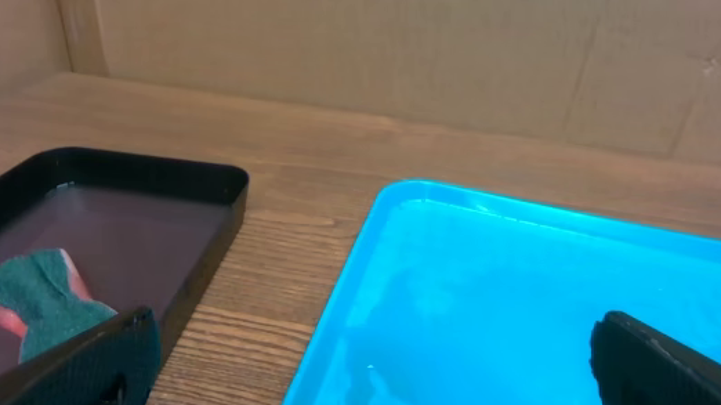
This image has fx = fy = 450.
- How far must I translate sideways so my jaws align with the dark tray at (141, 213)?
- 20.1 cm left
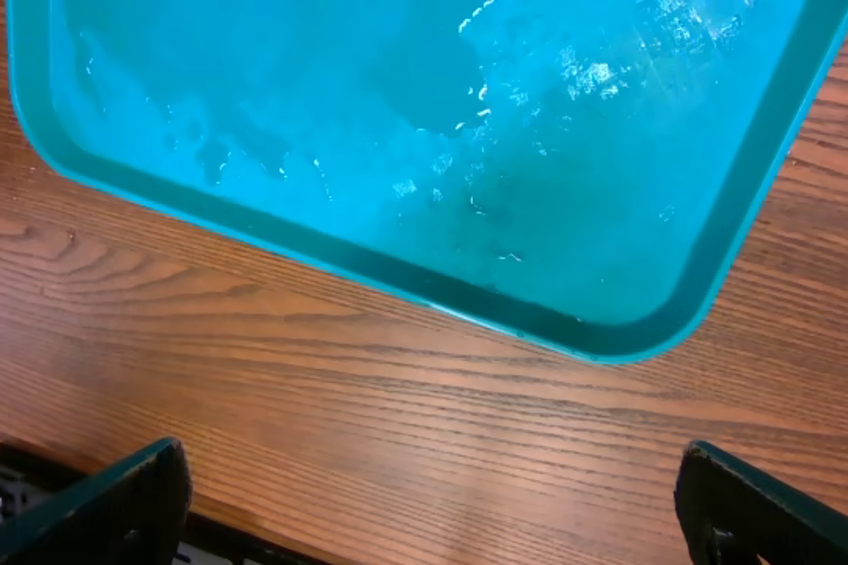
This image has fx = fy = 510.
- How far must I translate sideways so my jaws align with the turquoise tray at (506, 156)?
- 3.7 cm right
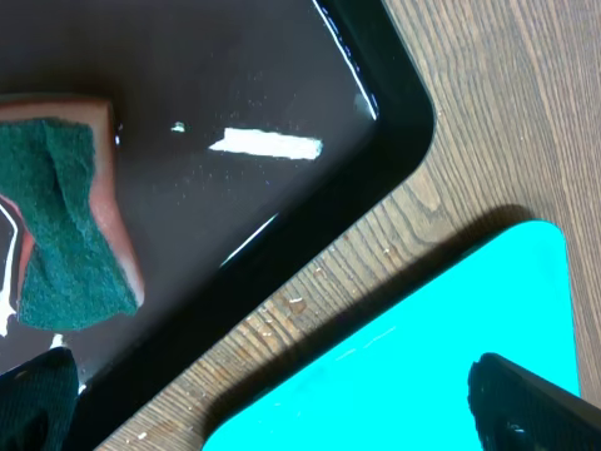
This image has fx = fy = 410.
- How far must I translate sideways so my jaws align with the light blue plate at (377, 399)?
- 8.0 cm right
